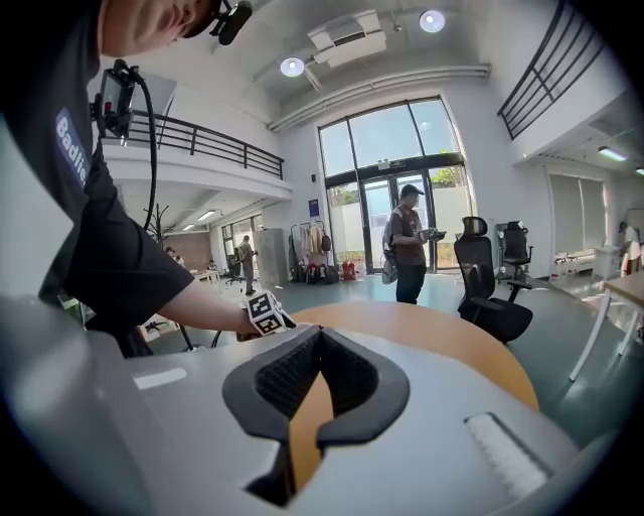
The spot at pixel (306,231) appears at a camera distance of 11.2 feet.
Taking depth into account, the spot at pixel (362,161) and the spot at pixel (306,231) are 6.8 feet apart.
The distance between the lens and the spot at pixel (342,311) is 2.4 feet.
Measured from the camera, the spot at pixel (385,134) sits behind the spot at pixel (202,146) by 2.7 feet.
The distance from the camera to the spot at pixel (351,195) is 11.2 feet.
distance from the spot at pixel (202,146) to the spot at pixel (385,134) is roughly 12.2 feet
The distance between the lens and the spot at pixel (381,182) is 10.1 feet.
